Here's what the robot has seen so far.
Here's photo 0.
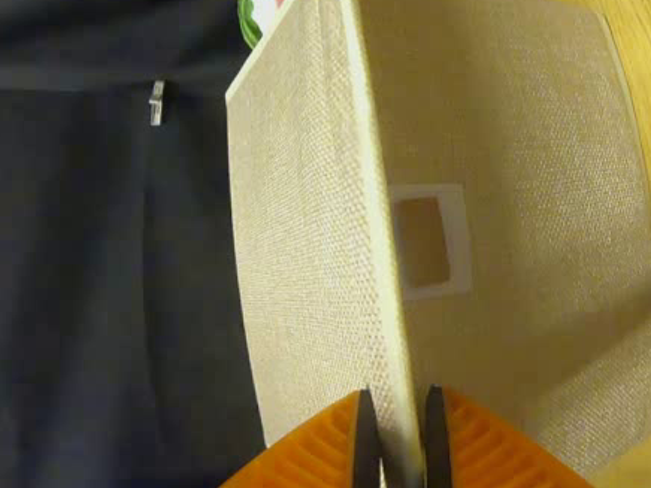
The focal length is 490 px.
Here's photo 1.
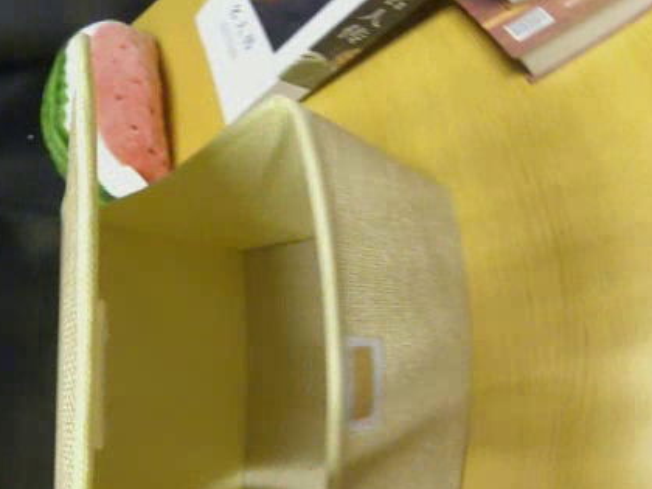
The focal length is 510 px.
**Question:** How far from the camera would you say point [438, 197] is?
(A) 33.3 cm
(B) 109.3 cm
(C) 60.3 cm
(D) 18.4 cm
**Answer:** A

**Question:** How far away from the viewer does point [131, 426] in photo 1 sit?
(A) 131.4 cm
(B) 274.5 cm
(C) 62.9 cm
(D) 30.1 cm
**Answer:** D

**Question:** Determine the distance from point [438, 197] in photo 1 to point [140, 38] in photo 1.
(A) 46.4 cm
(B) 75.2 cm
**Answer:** A

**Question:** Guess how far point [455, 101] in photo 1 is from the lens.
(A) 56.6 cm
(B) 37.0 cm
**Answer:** B

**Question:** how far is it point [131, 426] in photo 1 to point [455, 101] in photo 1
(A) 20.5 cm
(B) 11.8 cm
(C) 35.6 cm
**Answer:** C

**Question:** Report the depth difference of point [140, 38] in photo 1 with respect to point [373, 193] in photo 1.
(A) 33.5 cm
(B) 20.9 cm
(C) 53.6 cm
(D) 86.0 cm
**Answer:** A

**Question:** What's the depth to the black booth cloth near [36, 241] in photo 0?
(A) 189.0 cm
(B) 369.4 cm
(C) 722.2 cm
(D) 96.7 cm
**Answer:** D

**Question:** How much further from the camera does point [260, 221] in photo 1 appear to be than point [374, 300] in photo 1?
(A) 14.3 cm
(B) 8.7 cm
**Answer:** A

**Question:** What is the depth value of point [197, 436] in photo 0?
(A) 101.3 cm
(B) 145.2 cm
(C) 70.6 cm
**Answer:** A

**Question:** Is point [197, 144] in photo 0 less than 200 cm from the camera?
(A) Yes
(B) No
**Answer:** A

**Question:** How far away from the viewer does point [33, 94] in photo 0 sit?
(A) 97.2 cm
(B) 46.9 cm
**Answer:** A

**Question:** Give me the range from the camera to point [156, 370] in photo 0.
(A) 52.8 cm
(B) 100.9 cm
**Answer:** B

